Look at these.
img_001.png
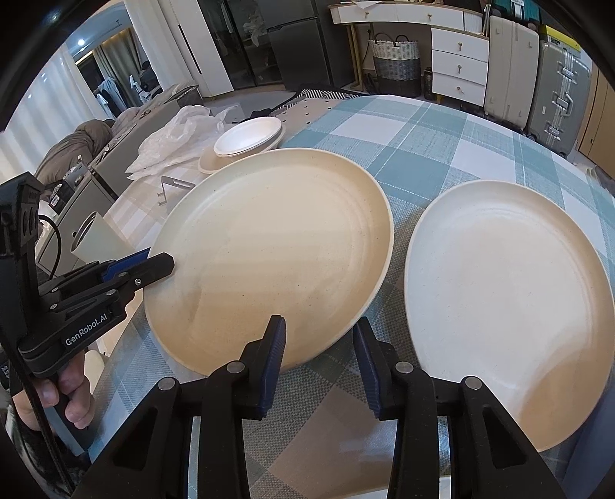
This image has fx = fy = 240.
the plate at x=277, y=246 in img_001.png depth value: 188 mm
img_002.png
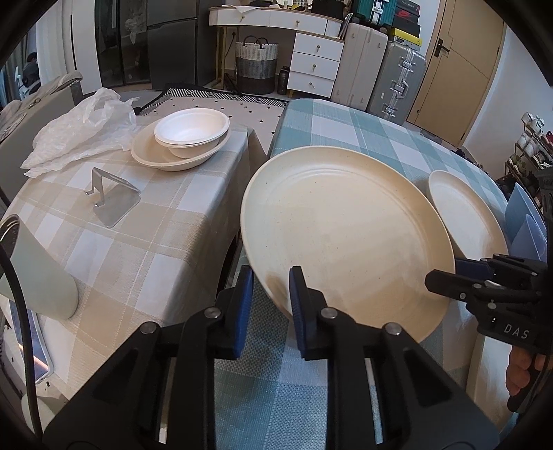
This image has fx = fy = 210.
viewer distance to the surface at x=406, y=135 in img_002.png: 422 mm
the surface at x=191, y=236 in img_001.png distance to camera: 199 mm
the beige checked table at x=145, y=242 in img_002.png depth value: 255 mm
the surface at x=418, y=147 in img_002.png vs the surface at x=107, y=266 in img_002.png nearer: the surface at x=107, y=266 in img_002.png
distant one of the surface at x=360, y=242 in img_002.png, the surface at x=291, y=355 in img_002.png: the surface at x=360, y=242 in img_002.png
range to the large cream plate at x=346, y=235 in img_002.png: 196 mm
